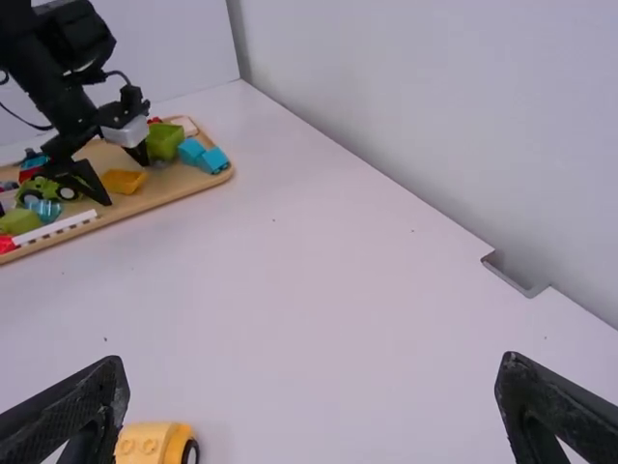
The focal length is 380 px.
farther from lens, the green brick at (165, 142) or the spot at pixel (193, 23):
the spot at pixel (193, 23)
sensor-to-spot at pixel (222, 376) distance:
331 mm
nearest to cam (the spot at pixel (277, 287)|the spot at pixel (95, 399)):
the spot at pixel (95, 399)
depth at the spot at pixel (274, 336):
359 mm
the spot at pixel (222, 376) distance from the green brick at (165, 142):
395 mm
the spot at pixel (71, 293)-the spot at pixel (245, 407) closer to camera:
the spot at pixel (245, 407)
